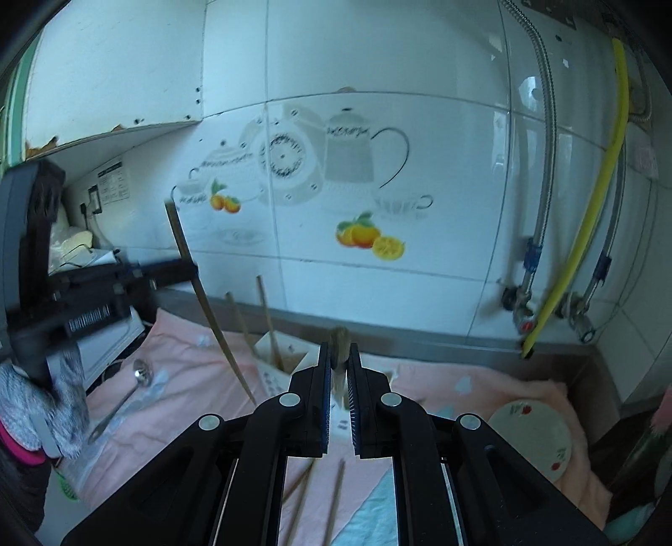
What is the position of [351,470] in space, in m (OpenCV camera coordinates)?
(0.025, 0.277, 0.317)

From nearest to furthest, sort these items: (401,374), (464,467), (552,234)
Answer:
(464,467)
(552,234)
(401,374)

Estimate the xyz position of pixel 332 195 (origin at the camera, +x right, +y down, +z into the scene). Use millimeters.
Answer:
(-4, -125, 343)

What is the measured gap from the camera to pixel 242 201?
38.2 centimetres

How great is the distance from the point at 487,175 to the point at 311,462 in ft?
1.56

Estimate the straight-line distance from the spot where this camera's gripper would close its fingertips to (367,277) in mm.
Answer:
275

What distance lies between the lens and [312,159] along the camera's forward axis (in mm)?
322

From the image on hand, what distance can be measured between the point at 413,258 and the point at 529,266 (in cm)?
17.1

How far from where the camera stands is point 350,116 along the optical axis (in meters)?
0.28

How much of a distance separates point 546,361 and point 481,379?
0.14 m

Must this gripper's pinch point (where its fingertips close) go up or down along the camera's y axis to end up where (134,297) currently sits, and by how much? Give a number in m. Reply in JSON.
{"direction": "up", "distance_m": 0.030}

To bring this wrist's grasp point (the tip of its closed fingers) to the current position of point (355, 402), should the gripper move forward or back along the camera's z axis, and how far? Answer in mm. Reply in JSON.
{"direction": "back", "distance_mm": 48}

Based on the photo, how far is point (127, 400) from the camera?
381 millimetres

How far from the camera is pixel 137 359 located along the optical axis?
42.7 cm

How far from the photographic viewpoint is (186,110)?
0.28 metres

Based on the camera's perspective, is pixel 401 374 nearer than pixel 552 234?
No

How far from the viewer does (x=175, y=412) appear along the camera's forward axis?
1.246 feet

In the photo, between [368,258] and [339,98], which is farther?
[368,258]

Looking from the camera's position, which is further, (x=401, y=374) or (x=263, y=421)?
(x=401, y=374)

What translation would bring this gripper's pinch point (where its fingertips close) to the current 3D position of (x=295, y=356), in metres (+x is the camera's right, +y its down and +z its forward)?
(-0.063, 0.073, 0.256)

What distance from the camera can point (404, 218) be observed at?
332 mm

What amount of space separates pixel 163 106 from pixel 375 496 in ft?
2.07

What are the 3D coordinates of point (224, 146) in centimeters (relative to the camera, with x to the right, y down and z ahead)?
(-17.6, -22.0, 33.8)

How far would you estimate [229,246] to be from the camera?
1.430 feet

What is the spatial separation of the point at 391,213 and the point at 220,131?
29.5 cm

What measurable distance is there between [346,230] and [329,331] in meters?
0.18

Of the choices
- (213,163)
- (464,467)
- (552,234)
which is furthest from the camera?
(213,163)
